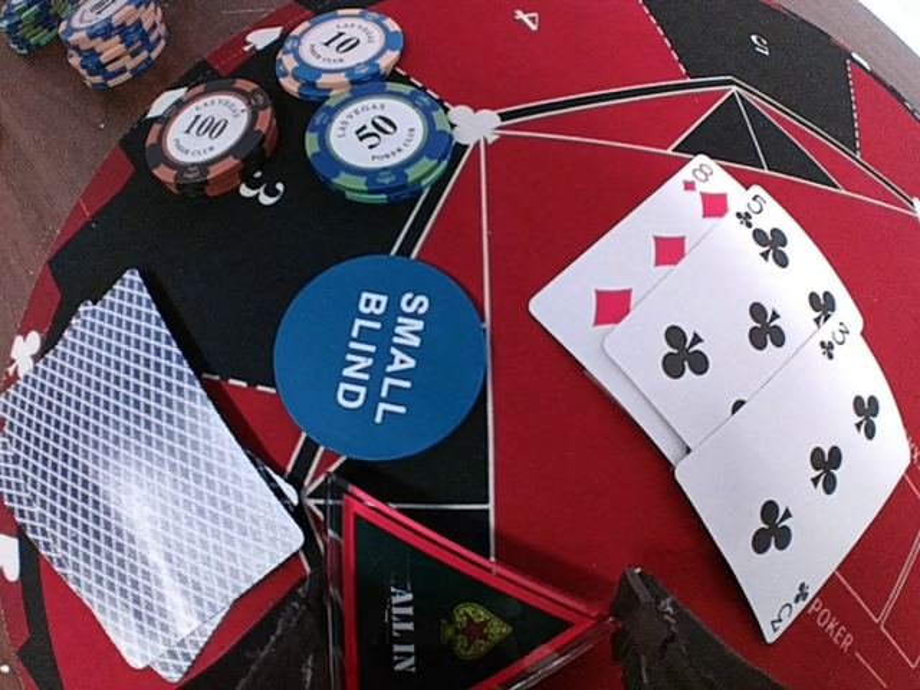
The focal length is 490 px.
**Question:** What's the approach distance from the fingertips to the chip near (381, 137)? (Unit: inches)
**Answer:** 2.8 inches

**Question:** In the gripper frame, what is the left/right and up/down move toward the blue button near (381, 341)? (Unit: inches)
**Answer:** Left by 0.8 inches / up by 1.7 inches

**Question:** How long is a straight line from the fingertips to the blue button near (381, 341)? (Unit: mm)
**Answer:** 61 millimetres

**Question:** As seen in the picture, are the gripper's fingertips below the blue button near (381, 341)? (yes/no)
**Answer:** Yes

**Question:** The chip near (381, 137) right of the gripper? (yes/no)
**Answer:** No

